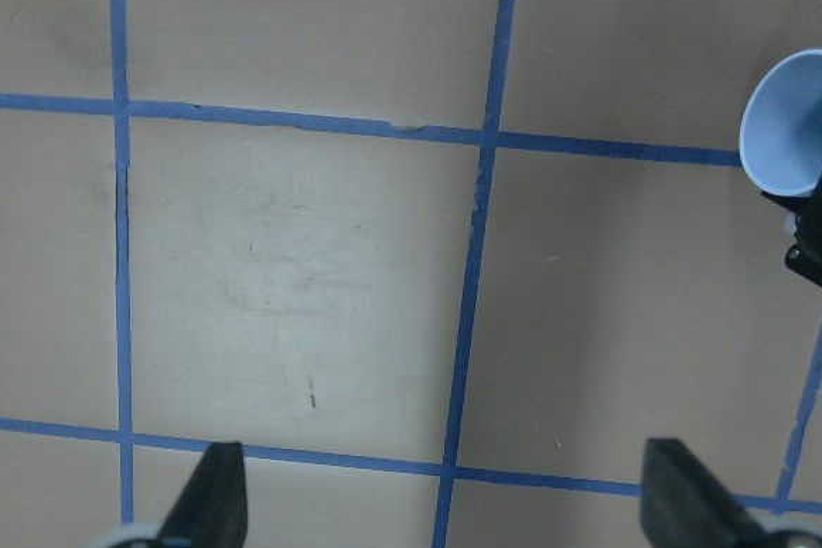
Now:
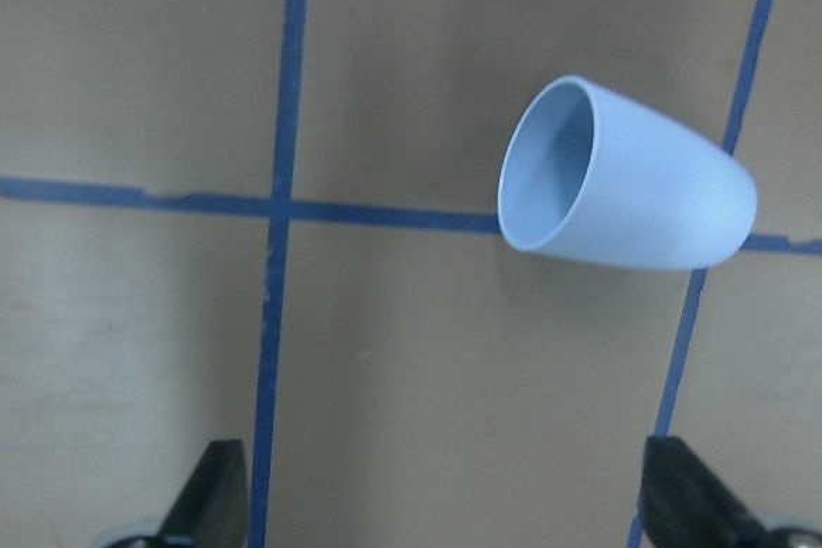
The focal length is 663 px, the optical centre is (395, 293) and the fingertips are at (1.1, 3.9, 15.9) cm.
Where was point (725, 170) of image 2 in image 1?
out of view
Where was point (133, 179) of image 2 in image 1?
[383, 115]
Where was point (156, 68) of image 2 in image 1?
[403, 34]
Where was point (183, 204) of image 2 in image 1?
[417, 134]
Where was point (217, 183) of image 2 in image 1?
[442, 118]
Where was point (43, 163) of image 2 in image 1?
[322, 104]
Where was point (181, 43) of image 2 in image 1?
[422, 15]
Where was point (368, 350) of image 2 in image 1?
[555, 255]
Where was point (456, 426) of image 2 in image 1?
[626, 326]
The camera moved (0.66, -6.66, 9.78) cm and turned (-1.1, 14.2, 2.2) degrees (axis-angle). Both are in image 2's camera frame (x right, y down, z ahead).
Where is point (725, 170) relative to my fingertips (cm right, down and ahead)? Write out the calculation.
Same point in image 1: out of view, so can't triangulate
Estimated depth ≈ 30.1 cm
Right of the camera = (x - centre x) × depth / focal length = (725 - 395) × 30.1 / 663 = 15.0 cm
Down from the camera = (y - centre y) × depth / focal length = (170 - 293) × 30.1 / 663 = -5.6 cm
Offset = (right, down, depth) - fingertips = (15.0, -5.6, 30.1) - (1.1, 3.9, 15.9) = (13.9, -9.5, 14.2) cm
Between the fingers? no
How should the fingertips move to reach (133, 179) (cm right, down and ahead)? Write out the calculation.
Same point in image 1: (383, 115)
Lens distortion: small
With the camera's turn undone = (383, 115) rotated by (1.1, -14.2, -2.2) degrees = (206, 98)
Parallax in y = 98 - 179 = -81 px
Pixels from centre = 98 - 293 = -195 px
Depth = (focal length × move down - pixels from centre × move ahead) / parallax = (663 × (-6.66) - (-195) × 9.78) / (-81) = (-4415.58 - (-1907.1)) / (-81) = -2508.48 / (-81) = 31.0 cm
Right of the camera = (x - centre x) × depth / focal length = (133 - 395) × 31.0 / 663 = -12.3 cm
Down from the camera = (y - centre y) × depth / focal length = (179 - 293) × 31.0 / 663 = -5.3 cm
Offset = (right, down, depth) - fingertips = (-12.3, -5.3, 31.0) - (1.1, 3.9, 15.9) = (-13.4, -9.2, 15.1) cm
Between the fingers? no
